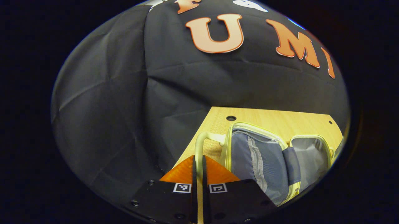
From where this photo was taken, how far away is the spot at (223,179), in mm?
78 millimetres.
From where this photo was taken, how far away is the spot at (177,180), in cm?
7.8 centimetres.
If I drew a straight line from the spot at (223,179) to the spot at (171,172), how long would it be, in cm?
5.8 centimetres.
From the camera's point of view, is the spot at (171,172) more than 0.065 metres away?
Yep.
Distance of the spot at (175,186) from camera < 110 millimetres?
Yep.
